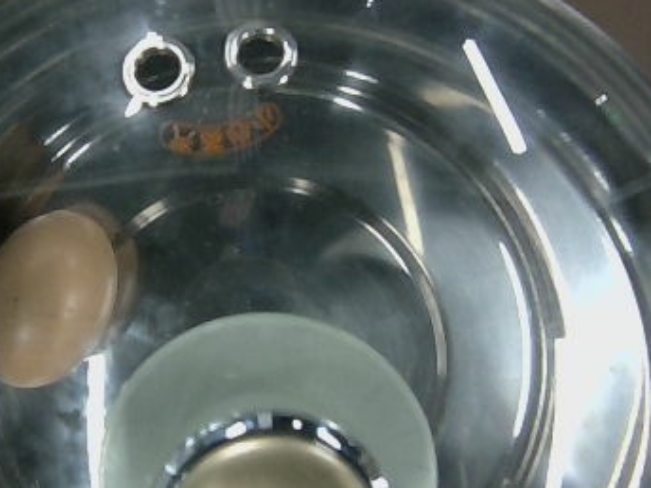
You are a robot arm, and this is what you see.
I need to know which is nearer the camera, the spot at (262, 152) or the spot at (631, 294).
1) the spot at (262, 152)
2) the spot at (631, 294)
2) the spot at (631, 294)
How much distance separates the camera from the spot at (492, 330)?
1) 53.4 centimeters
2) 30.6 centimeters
2) 30.6 centimeters
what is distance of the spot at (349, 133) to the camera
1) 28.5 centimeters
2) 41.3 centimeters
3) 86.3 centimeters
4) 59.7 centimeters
1) 28.5 centimeters
